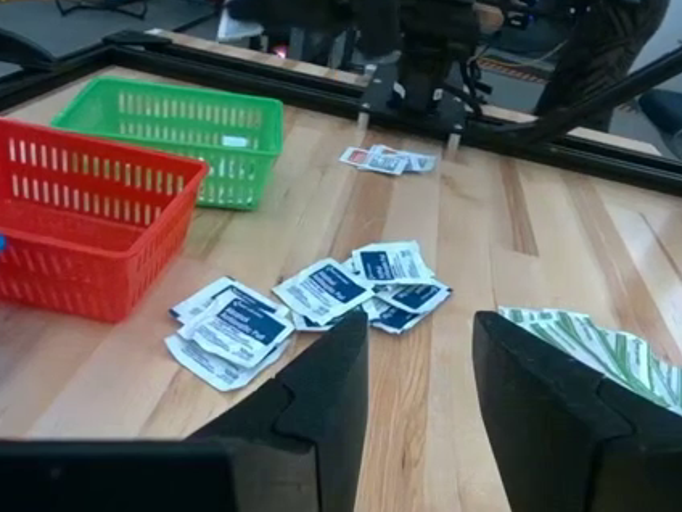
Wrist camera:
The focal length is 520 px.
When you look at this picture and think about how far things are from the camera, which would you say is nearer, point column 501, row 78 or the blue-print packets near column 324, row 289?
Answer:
The blue-print packets near column 324, row 289.
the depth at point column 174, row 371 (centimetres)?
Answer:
27.5 cm.
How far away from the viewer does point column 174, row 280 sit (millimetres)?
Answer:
333 mm.
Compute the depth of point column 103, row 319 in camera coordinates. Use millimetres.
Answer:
294 mm.
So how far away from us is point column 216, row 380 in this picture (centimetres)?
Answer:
27.3 cm.
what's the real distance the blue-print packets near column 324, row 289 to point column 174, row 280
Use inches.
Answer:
3.7 in.
